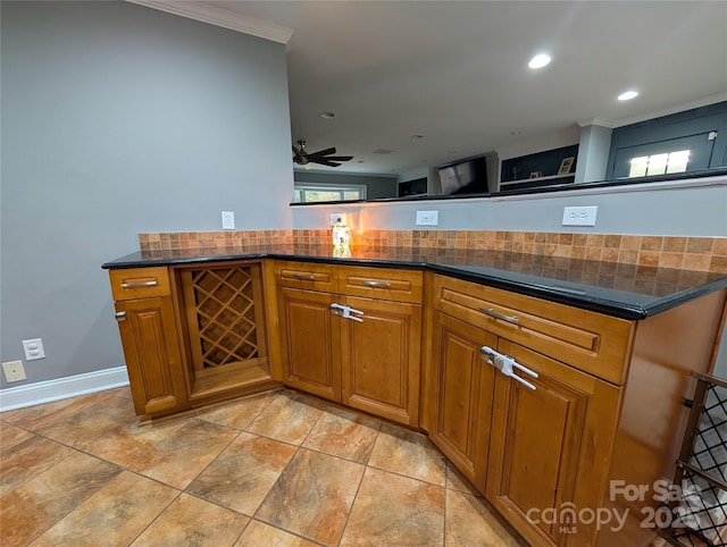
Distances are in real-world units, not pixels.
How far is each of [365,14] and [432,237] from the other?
145cm

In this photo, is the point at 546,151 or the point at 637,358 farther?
the point at 546,151

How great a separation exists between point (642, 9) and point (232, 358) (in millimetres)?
3556

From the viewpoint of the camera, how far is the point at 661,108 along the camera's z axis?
3713 millimetres

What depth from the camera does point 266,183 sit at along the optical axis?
2047 millimetres

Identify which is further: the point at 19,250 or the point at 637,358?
the point at 19,250

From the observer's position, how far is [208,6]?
1679 millimetres

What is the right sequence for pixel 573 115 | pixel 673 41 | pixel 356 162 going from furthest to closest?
pixel 356 162 > pixel 573 115 > pixel 673 41

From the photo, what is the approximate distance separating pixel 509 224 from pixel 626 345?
947mm

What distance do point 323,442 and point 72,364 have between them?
65.1 inches

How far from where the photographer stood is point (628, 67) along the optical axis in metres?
2.63

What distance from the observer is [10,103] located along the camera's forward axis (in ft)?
4.78

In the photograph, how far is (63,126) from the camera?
1553 mm

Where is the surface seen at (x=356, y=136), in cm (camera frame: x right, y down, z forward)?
(-12, -223, 463)

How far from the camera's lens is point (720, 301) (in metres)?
0.88

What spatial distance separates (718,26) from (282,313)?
371cm

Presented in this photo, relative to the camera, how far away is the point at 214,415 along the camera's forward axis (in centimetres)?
157

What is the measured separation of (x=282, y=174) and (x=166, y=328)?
1265mm

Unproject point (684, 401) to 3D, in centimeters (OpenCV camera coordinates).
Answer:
(93, 37, 83)

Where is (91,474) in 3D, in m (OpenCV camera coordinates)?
(-1.15, 0.85, 1.20)

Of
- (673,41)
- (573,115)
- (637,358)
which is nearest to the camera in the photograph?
(637,358)

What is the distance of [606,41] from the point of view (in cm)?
221

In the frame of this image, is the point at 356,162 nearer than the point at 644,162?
No
